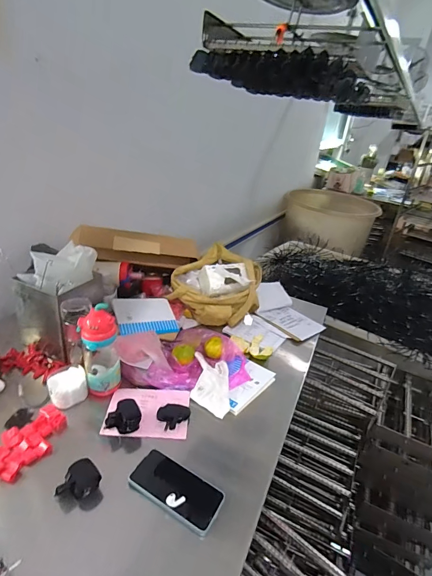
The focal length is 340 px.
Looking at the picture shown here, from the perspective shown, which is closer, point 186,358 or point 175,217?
point 186,358

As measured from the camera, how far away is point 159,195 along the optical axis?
1503 millimetres

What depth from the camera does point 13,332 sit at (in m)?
0.92

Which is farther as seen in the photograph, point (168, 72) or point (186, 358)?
point (168, 72)

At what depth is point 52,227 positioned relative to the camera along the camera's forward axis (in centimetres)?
115.6

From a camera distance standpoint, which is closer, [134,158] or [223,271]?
[223,271]

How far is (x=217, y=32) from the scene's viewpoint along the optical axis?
0.71 meters

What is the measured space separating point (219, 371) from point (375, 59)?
75.9 cm

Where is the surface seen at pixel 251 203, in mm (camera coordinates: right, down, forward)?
(238, -567, 2256)

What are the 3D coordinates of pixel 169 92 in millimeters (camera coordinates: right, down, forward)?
(-184, -773, 1332)

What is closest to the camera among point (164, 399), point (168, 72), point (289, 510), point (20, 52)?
point (164, 399)

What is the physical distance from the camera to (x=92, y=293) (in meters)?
0.88

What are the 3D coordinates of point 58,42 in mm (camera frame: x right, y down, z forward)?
(-447, -694, 953)

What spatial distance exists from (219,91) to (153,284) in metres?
0.94

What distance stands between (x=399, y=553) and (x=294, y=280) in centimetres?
99.8

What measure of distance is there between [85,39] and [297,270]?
1.16 metres

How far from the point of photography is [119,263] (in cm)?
101.0

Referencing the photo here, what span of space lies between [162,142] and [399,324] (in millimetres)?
1209

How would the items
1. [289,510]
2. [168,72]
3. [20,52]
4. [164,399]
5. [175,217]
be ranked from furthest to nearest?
1. [175,217]
2. [168,72]
3. [289,510]
4. [20,52]
5. [164,399]

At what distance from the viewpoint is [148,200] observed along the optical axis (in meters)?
1.47

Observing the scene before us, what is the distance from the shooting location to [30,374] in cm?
80.9

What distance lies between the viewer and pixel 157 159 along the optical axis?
142.8cm

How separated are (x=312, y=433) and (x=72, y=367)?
0.76m
